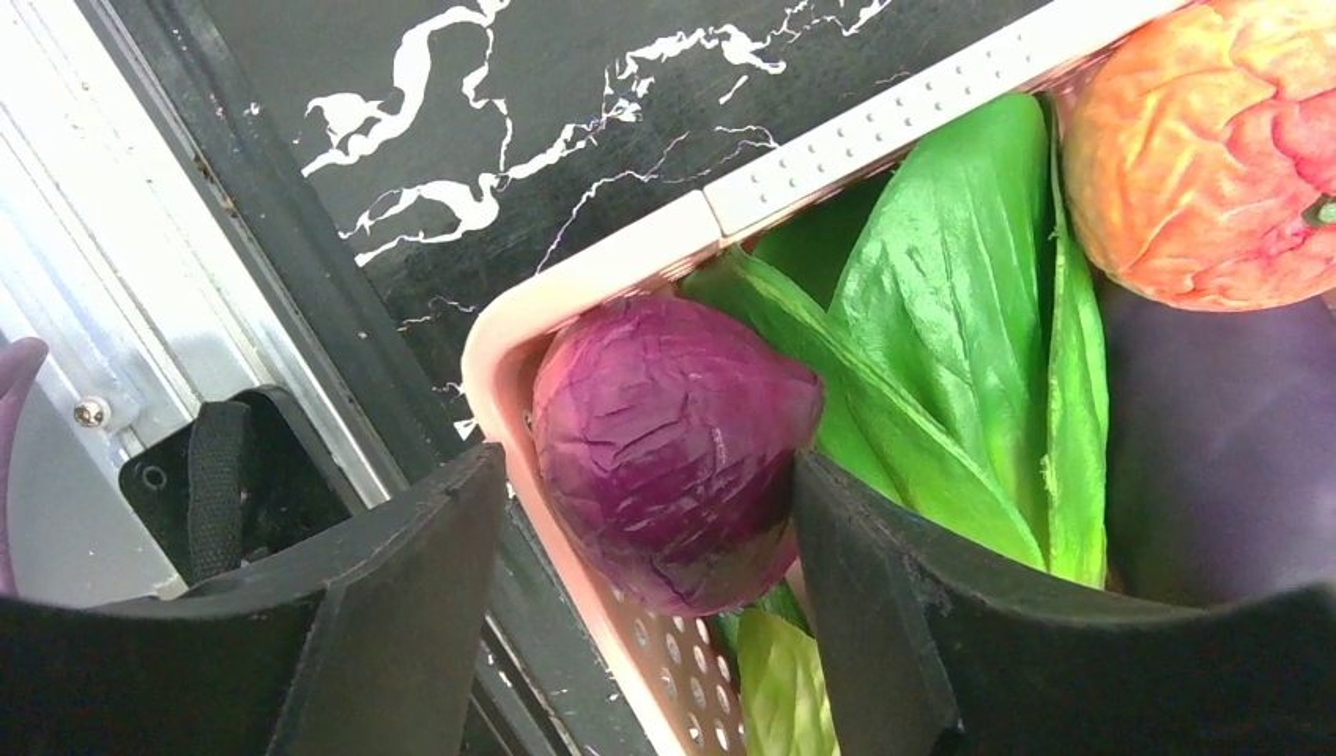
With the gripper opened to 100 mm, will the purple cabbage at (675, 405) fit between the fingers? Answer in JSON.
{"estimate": true}
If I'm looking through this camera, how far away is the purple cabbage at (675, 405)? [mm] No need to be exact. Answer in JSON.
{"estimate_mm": 127}
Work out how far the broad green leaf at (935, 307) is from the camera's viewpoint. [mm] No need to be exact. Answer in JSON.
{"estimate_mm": 146}
